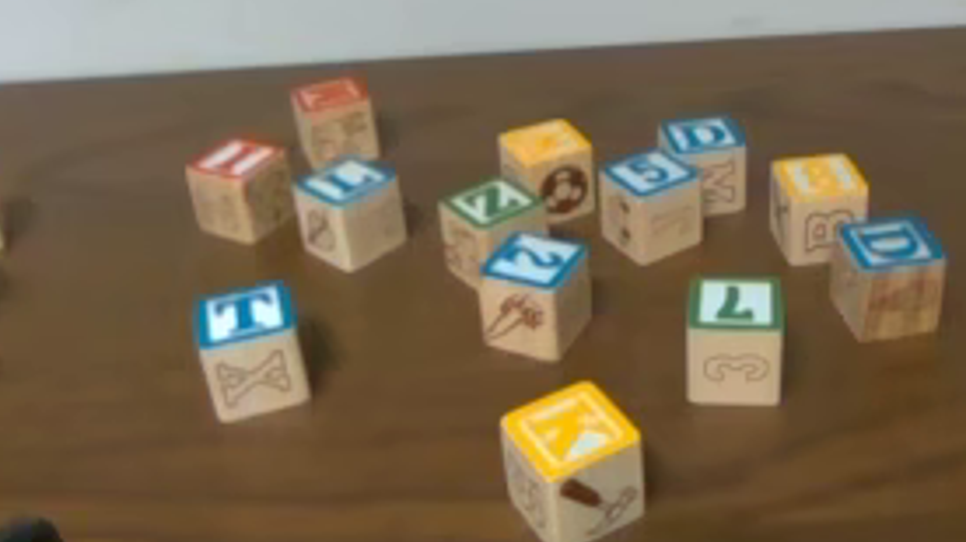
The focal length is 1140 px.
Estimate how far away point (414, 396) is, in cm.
37.4
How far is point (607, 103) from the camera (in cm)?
55.9
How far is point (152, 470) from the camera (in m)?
0.350
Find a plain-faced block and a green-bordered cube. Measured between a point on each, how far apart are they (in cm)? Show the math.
Plain-faced block: at (883, 281), depth ≈ 37.8 cm
Green-bordered cube: at (495, 211), depth ≈ 41.6 cm
Difference in the image plane ≈ 13.6 cm
Depth difference = 41.6 - 37.8 = 3.8 cm
Distance = sqrt(difference in the image plane^2 + depth difference^2) = sqrt(13.6^2 + 3.8^2) = 14.1 cm
